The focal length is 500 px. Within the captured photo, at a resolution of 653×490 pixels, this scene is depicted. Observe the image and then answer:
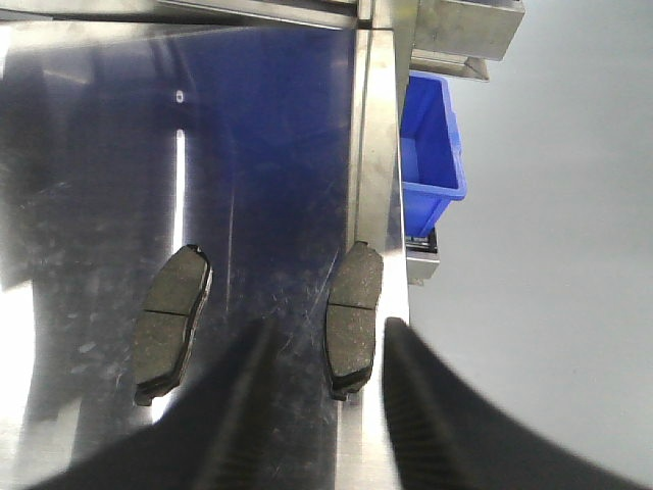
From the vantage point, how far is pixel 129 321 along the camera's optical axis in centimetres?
34.1

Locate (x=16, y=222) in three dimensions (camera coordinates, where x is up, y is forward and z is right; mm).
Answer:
(6, 388, -235)

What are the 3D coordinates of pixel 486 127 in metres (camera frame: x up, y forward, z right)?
(0.316, 1.563, 0.495)

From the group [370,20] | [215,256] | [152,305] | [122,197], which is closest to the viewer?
[152,305]

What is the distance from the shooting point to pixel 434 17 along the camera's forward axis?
0.58 metres

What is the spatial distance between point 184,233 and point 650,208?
139.6 centimetres

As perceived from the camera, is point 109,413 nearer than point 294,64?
Yes

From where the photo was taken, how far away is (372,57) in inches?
20.19

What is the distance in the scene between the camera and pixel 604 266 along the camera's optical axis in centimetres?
127.3

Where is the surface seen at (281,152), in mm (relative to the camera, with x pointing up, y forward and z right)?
(66, 435, -39)

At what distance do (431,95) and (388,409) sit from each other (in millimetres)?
1137

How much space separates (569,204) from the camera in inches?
54.61

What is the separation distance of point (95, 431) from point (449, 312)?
1.00 metres

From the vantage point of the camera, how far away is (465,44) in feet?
1.99

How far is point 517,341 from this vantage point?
1159 mm

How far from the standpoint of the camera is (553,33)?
183.4 centimetres

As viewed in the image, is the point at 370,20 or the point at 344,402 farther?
the point at 370,20

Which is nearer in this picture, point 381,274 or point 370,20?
point 381,274

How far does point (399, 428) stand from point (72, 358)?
29.2cm

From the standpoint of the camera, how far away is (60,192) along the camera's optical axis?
0.41 meters

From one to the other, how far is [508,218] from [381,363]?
3.731 ft

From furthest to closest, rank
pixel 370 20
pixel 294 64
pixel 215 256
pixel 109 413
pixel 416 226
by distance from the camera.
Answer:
1. pixel 416 226
2. pixel 370 20
3. pixel 294 64
4. pixel 215 256
5. pixel 109 413

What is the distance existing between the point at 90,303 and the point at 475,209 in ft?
3.87
